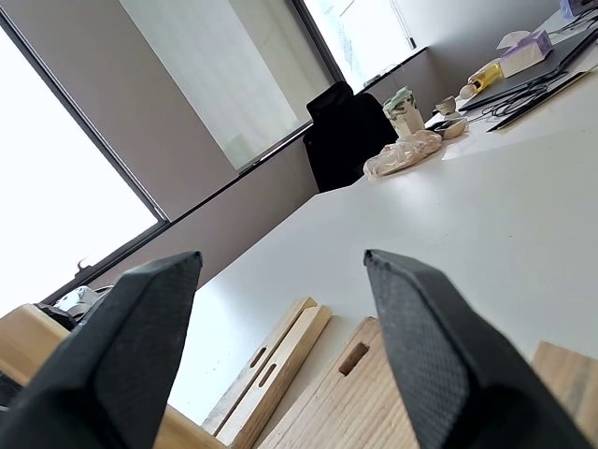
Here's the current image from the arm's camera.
- The surface at column 81, row 52: how much farther than the surface at column 409, row 402?
- 1105 mm
- For my depth test, please say which of the surface at column 507, row 99 and the surface at column 353, row 394 is the farther object.
- the surface at column 507, row 99
- How far is the surface at column 287, row 340 to the surface at column 353, row 394?
- 118 mm
